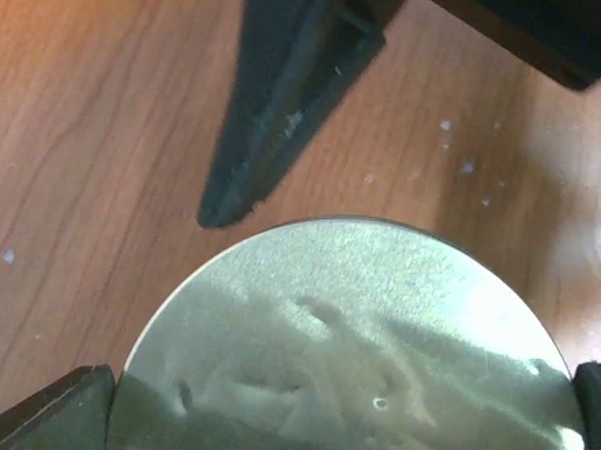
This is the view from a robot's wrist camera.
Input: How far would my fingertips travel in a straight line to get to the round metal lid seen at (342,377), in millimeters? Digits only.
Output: 8
